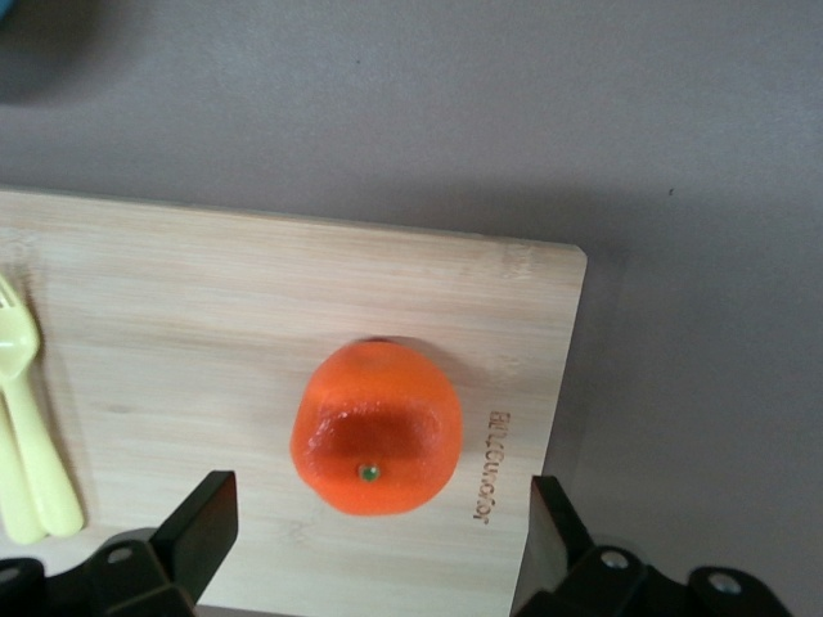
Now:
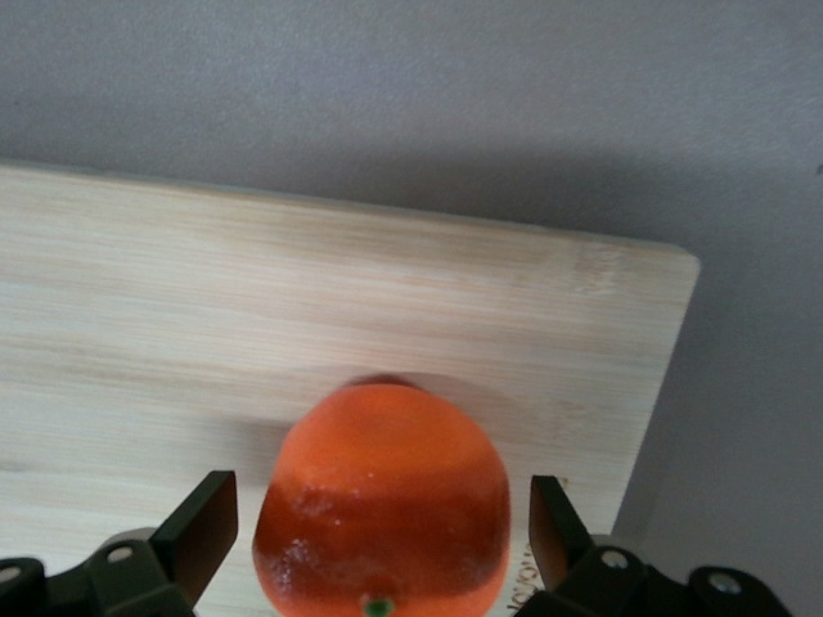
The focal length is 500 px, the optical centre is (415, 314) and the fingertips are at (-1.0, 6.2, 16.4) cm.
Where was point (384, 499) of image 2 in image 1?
[372, 406]
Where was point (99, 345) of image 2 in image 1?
[184, 320]
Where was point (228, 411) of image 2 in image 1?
[270, 366]
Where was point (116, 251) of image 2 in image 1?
[198, 256]
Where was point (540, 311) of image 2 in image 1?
[481, 292]
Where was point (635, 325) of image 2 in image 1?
[547, 300]
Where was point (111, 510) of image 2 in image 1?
[186, 442]
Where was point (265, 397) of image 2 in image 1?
[295, 356]
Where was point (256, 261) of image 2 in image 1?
[290, 261]
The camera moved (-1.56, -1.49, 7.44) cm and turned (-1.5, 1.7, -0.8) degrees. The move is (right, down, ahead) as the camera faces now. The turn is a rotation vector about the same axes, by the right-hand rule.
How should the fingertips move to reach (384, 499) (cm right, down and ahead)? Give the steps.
Same point in image 1: (372, 406)
Lens distortion: small
Without the rotation = (372, 406) rotated by (1.5, -1.7, 0.8) degrees = (356, 392)
Parallax in y = 392 - 499 = -107 px
Pixels from centre = 392 - 314 = 78 px
Depth = (focal length * move down - pixels from centre * move ahead) / parallax = (500 * (-1.49) - 78 * 7.44) / (-107) = (-745 - 580.32) / (-107) = -1325.32 / (-107) = 12.4 cm
Right of the camera = (x - centre x) * depth / focal length = (384 - 415) * 12.4 / 500 = -0.8 cm
Down from the camera = (y - centre y) * depth / focal length = (499 - 314) * 12.4 / 500 = 4.6 cm
Offset = (right, down, depth) - fingertips = (-0.8, 4.6, 12.4) - (-1.0, 6.2, 16.4) = (0.2, -1.6, -4.0) cm
Between the fingers? no
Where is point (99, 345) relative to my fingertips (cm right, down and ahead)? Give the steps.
Same point in image 1: (184, 320)
Lens distortion: small
Without the rotation = (184, 320) rotated by (1.5, -1.7, 0.8) degrees = (166, 304)
Parallax in x = 166 - 99 = 67 px
Pixels from centre = 166 - 415 = -249 px
Depth = (focal length * move right - pixels from centre * move ahead) / parallax = (500 * (-1.56) - (-249) * 7.44) / 67 = (-780 - (-1852.56)) / 67 = 1072.56 / 67 = 16.0 cm
Right of the camera = (x - centre x) * depth / focal length = (99 - 415) * 16.0 / 500 = -10.1 cm
Down from the camera = (y - centre y) * depth / focal length = (345 - 314) * 16.0 / 500 = 1.0 cm
Offset = (right, down, depth) - fingertips = (-10.1, 1.0, 16.0) - (-1.0, 6.2, 16.4) = (-9.1, -5.2, -0.4) cm
Between the fingers? no
